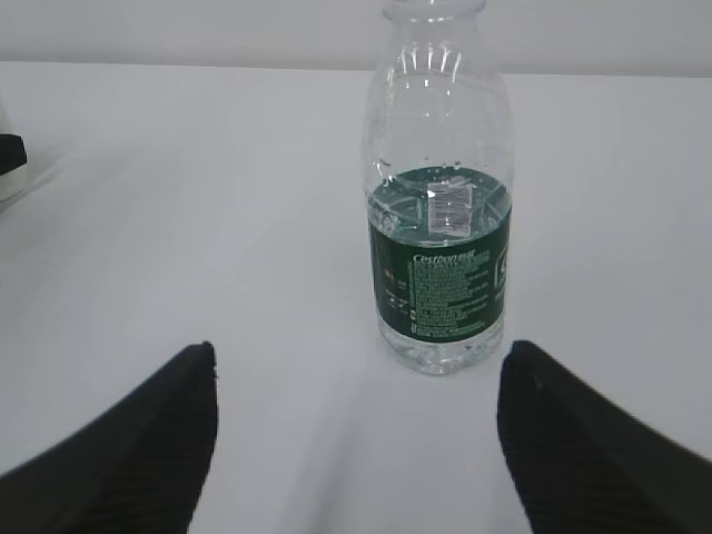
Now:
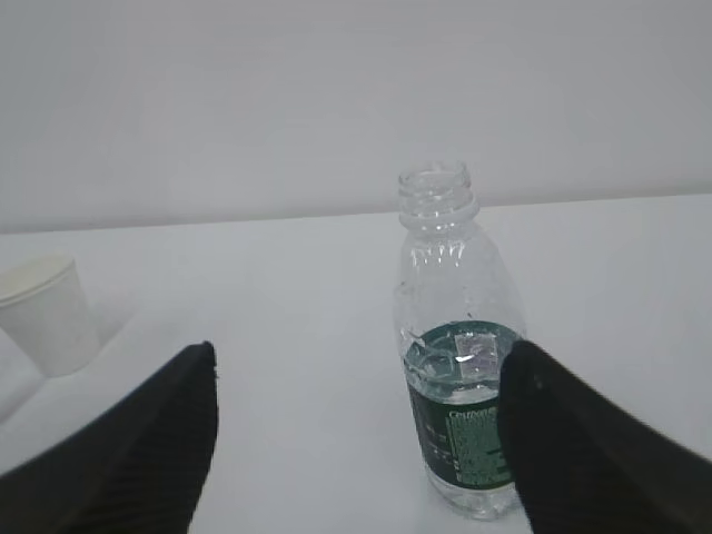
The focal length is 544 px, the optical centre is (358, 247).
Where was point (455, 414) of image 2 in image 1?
[420, 258]
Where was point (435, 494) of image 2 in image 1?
[385, 346]
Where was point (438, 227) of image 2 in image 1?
[431, 20]
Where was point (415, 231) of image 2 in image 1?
[401, 25]
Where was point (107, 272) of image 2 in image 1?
[41, 106]
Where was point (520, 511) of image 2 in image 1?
[472, 369]
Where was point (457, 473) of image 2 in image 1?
[413, 324]
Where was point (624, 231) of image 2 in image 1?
[613, 112]
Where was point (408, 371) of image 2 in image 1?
[373, 208]
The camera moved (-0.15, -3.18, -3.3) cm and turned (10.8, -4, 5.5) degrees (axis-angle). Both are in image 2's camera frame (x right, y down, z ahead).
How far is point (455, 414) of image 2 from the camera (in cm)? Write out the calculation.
Match in image 1: (420, 258)
Lens distortion: small
Corrected for the turn = (420, 258) rotated by (-10.8, 4, -5.5) degrees = (466, 355)
Parallax in y = 355 - 414 = -59 px
Pixels from centre = 355 - 247 = 108 px
Depth = (focal length × move down - pixels from centre × move ahead) / parallax = (544 × (-3.18) - 108 × (-3.3)) / (-59) = (-1729.92 - (-356.4)) / (-59) = -1373.52 / (-59) = 23.3 cm
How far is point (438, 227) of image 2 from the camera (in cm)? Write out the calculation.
Match in image 1: (431, 20)
Lens distortion: small
Corrected for the turn = (431, 20) rotated by (-10.8, 4, -5.5) degrees = (448, 124)
Parallax in y = 124 - 227 = -103 px
Pixels from centre = 124 - 247 = -123 px
Depth = (focal length × move down - pixels from centre × move ahead) / parallax = (544 × (-3.18) - (-123) × (-3.3)) / (-103) = (-1729.92 - 405.9) / (-103) = -2135.82 / (-103) = 20.7 cm
